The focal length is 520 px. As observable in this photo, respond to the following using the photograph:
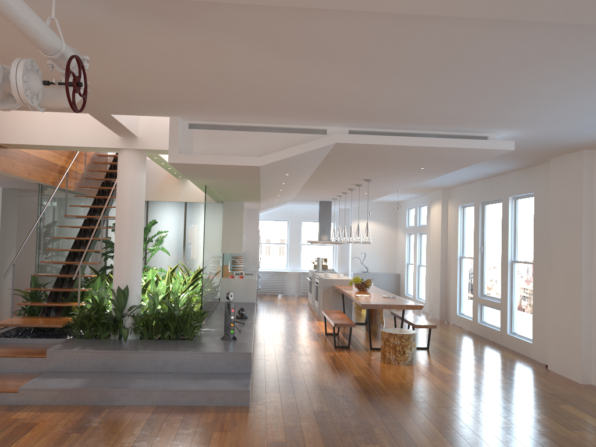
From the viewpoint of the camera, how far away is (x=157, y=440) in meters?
3.94

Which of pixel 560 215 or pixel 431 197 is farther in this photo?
pixel 431 197

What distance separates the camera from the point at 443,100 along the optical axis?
13.6 feet

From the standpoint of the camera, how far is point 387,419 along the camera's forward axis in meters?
4.55

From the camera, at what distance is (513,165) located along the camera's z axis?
7.32 m

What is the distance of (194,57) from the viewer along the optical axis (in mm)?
3292

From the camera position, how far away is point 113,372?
17.4 feet

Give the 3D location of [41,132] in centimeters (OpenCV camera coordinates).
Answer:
(-296, -104, 594)

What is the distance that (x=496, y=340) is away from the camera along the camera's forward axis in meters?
8.32

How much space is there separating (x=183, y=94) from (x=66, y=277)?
3.84 m

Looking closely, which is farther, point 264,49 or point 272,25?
point 264,49

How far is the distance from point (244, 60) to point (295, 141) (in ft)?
6.15

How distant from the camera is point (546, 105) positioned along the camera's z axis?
419 centimetres

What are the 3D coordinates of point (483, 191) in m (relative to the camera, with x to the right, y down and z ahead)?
(3.23, -0.56, 9.00)

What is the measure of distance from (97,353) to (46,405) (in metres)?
0.74

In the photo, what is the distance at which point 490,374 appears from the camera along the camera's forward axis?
6.26 metres

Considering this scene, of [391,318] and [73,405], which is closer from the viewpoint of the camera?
[73,405]

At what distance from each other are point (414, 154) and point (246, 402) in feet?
10.1

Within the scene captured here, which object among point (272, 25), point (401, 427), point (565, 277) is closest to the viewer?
point (272, 25)

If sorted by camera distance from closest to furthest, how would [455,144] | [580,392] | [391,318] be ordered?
[455,144] < [580,392] < [391,318]

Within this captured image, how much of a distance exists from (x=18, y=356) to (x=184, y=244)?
17.0 feet

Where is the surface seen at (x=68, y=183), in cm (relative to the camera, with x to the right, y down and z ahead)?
(-363, -63, 817)

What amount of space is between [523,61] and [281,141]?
98.2 inches
